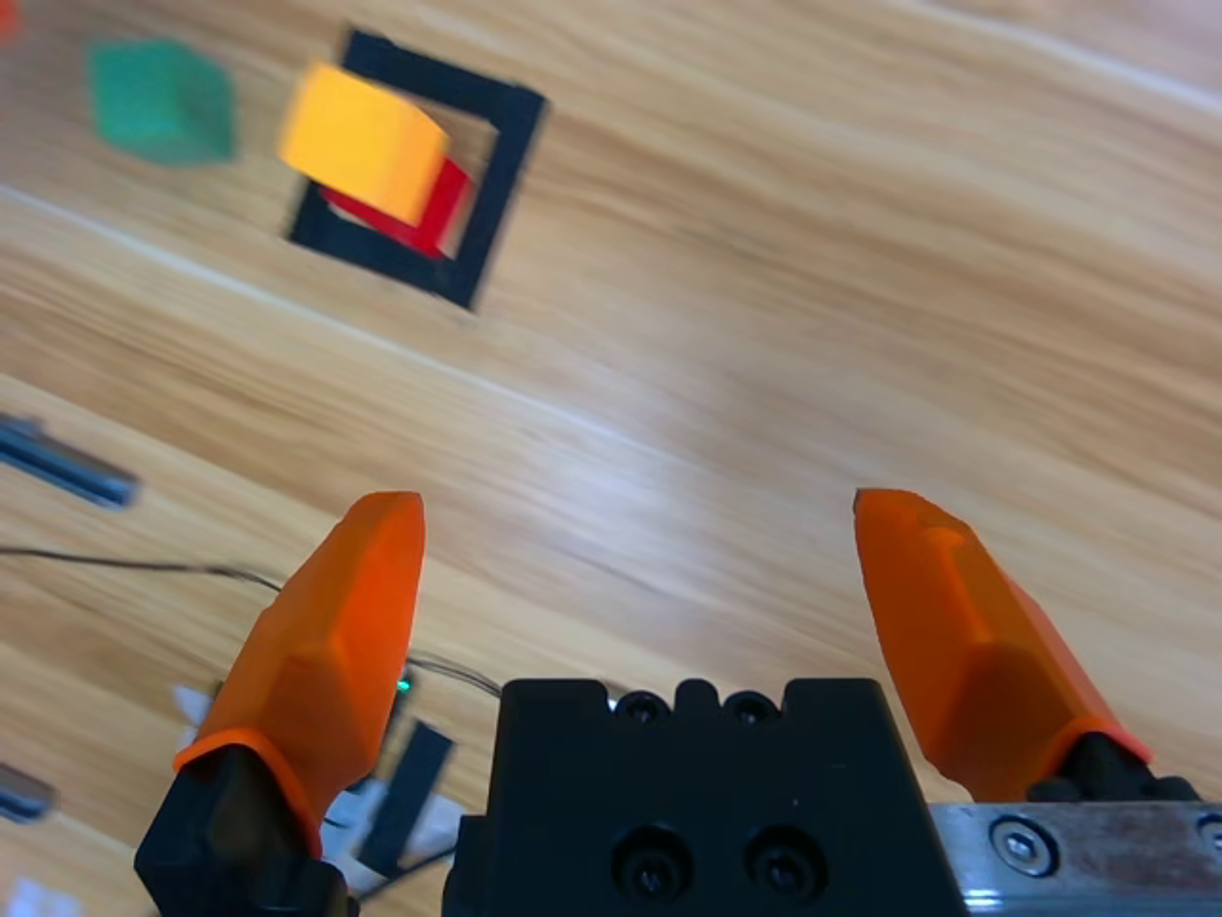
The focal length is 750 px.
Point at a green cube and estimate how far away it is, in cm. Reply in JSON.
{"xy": [163, 100], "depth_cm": 31.6}
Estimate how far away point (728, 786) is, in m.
0.074
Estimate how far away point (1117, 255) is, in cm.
31.1
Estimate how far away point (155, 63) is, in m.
0.315
